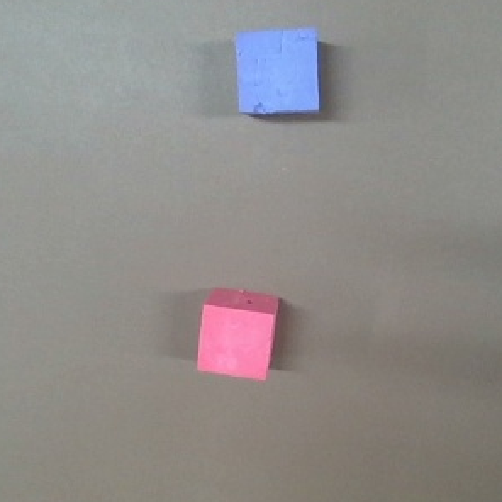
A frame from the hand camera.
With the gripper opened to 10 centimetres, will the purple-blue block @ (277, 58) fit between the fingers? Yes.
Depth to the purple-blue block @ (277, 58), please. 19.4 inches.
